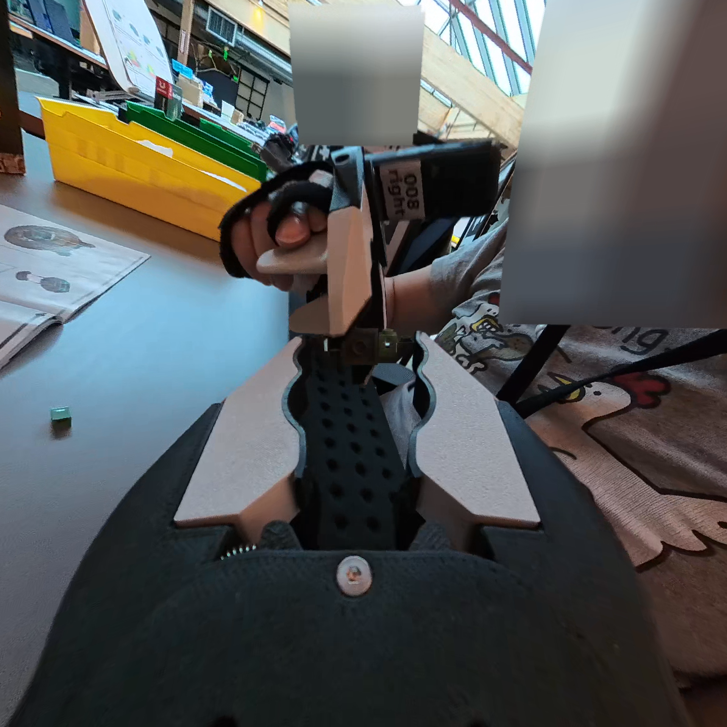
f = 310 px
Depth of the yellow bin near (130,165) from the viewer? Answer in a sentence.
The camera is separated from the yellow bin near (130,165) by 47.1 cm.
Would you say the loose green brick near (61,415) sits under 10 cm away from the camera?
no
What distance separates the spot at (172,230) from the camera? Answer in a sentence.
The spot at (172,230) sits 51.2 cm from the camera.
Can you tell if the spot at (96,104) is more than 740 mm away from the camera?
yes
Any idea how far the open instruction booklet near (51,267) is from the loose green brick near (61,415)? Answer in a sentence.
The Euclidean distance from the open instruction booklet near (51,267) to the loose green brick near (61,415) measures 21.1 cm.
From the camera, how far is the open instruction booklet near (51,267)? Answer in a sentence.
The open instruction booklet near (51,267) has a depth from the camera of 30.1 cm.
